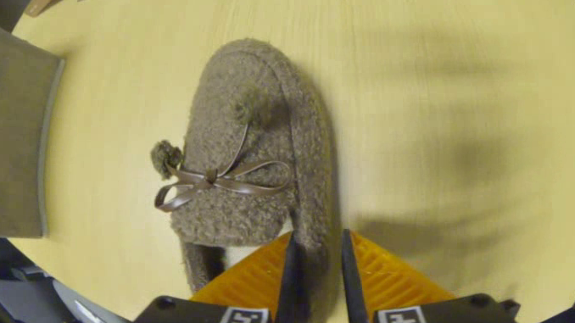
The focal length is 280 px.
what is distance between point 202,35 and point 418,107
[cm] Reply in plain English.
It comes to 21.5 cm.
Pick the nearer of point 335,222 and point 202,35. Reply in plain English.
Point 335,222, by the look of it.
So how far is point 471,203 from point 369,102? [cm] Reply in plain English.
About 12.4 cm.
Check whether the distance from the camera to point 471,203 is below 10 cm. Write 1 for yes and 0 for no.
0
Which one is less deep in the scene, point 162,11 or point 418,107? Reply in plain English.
Point 418,107 is closest.
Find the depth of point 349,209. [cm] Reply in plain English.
It's 19.5 cm away.
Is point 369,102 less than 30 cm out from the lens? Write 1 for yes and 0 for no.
1
